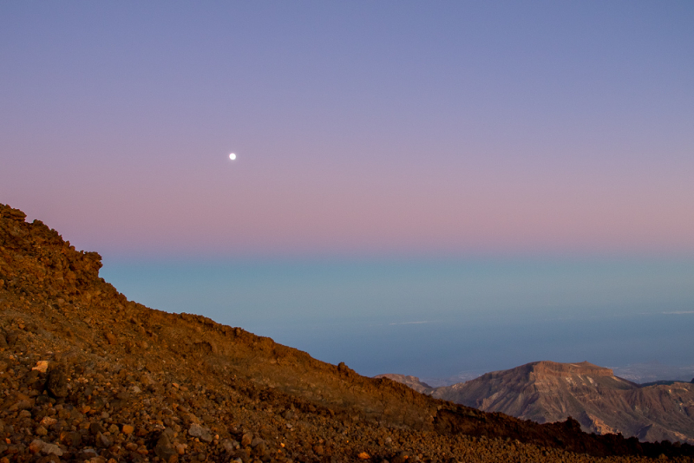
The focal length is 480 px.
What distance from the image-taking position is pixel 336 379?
14898 mm

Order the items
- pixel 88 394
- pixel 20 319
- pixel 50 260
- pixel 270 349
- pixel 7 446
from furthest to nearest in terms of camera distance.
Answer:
pixel 270 349 → pixel 50 260 → pixel 20 319 → pixel 88 394 → pixel 7 446

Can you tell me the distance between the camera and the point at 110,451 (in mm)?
6254

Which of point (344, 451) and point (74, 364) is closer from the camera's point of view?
point (74, 364)

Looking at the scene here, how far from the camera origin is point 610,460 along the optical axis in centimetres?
1403

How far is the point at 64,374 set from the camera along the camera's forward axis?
7.40 m

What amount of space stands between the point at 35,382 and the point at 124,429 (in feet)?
5.53

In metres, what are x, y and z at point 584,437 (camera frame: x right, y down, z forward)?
(7.56, 6.57, 15.29)

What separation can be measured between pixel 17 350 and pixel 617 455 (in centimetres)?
1613

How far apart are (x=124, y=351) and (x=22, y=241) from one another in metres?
4.38

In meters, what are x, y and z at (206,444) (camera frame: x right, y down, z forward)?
(-2.19, 3.33, 7.50)

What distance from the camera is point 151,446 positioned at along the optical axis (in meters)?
6.74

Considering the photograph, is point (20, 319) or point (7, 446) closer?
point (7, 446)

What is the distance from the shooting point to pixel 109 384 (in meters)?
7.97

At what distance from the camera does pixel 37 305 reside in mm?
10398

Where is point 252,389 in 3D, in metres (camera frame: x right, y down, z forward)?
(-2.47, 4.11, 12.45)

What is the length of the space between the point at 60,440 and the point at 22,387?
143 centimetres

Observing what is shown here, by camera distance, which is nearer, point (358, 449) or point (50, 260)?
point (358, 449)

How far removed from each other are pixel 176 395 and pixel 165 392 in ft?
0.71

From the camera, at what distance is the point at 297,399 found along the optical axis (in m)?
12.7

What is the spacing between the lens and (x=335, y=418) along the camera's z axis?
39.6ft

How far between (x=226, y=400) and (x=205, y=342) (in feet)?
13.2

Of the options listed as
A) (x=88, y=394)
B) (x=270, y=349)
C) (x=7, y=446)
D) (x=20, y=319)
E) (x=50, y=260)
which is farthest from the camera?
(x=270, y=349)
